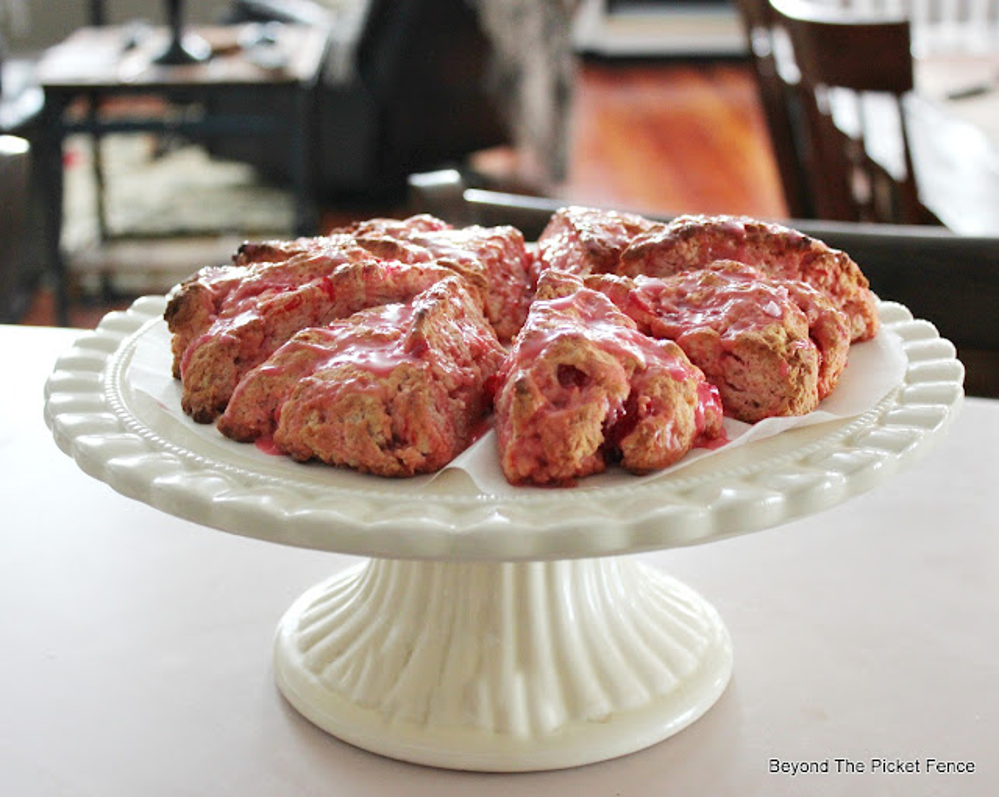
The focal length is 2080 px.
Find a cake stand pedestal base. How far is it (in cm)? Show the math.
Pixel: (503, 660)
Endpoints: (275, 660), (731, 660)
Size in pixels = 731 - 275 = 456 px
True size ≈ 14.9 cm
Depth = focal length × true size / size in pixels = 2080 × 14.9 / 456 = 68.0 cm
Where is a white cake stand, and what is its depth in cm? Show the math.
Pixel: (489, 565)
Endpoints: (58, 440), (913, 459)
Size in pixels = √((913 - 58)² + (459 - 440)²) = 855 px
True size ≈ 27.3 cm
Depth = focal length × true size / size in pixels = 2080 × 27.3 / 855 = 66.4 cm
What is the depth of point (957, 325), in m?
0.86
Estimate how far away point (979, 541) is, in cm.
73.4
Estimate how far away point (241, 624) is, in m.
0.70
